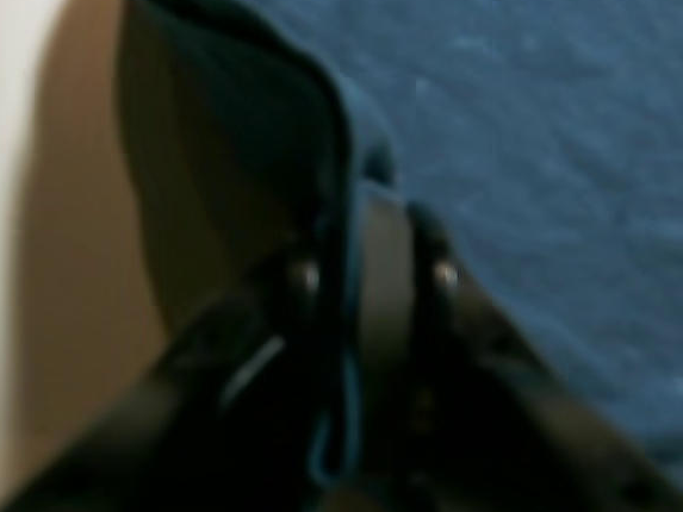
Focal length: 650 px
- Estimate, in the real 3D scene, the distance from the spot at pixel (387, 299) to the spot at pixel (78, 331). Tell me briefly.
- About 0.118 meters, straight-line.
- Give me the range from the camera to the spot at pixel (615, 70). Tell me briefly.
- About 0.236 meters.
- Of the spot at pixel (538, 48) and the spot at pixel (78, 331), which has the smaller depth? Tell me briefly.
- It's the spot at pixel (78, 331).
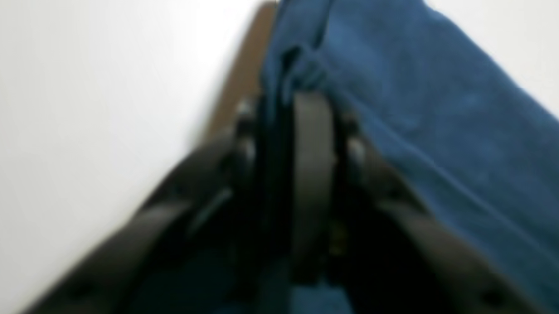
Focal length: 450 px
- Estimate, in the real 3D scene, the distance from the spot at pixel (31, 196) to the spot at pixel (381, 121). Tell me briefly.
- About 0.111 meters, straight-line.
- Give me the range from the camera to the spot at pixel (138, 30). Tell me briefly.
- About 0.142 meters.
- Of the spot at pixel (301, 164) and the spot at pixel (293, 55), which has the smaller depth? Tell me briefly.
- It's the spot at pixel (301, 164).
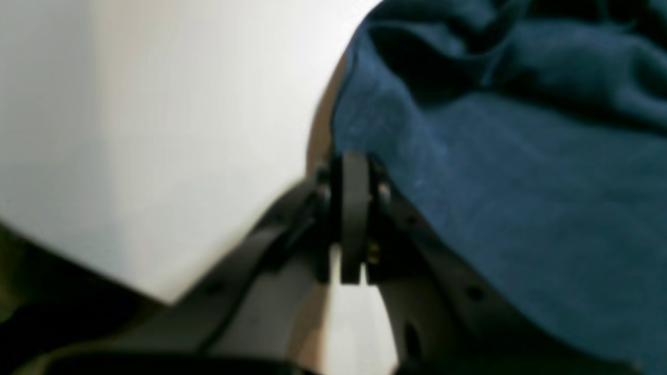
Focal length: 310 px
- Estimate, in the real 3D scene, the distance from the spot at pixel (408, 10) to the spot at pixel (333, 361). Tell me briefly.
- About 0.150 meters, straight-line.
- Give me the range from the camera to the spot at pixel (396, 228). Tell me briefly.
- About 0.083 meters.
